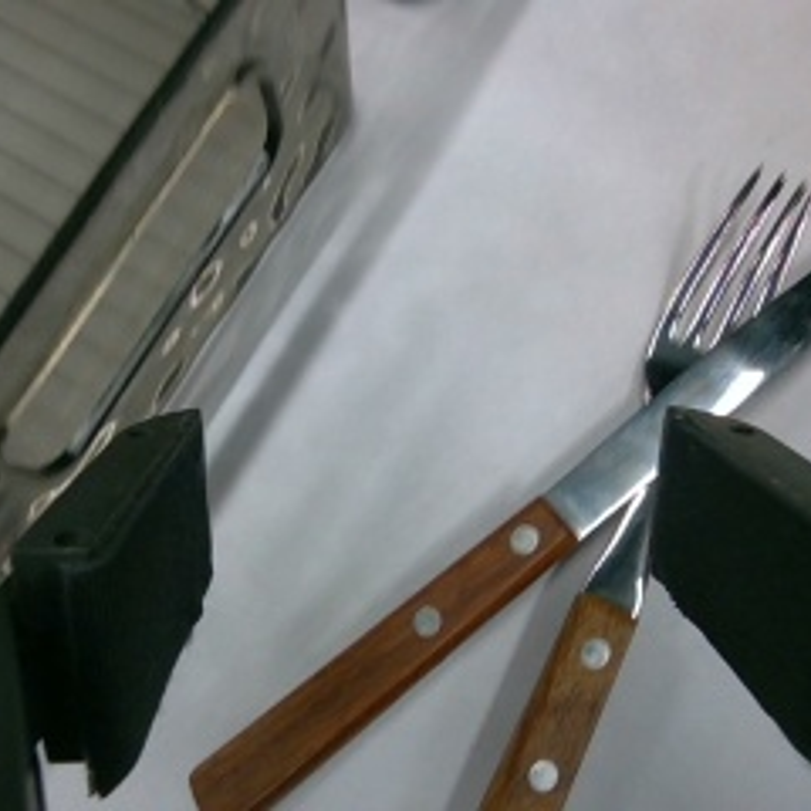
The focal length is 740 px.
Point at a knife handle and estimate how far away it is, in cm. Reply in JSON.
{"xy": [268, 758], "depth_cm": 15.6}
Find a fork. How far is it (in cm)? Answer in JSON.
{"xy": [734, 275], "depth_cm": 18.0}
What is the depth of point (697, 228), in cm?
18.2
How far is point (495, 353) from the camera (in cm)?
17.8
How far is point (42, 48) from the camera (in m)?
0.20
